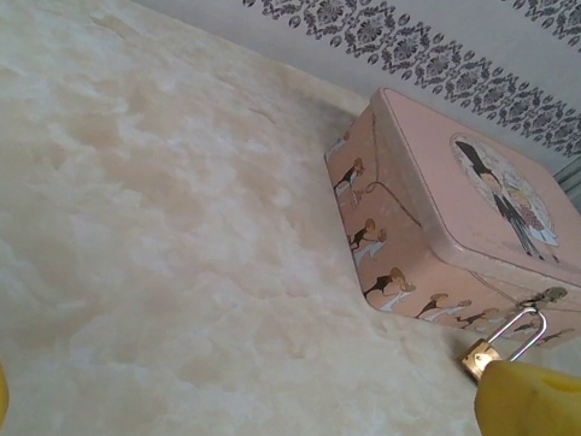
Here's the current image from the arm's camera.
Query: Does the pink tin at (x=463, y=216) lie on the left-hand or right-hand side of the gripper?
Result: Pretty sure it's right.
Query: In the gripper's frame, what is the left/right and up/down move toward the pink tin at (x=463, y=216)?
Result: Go 15.6cm right and 7.9cm down.
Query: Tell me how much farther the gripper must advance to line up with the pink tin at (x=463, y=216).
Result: 22.8cm forward.
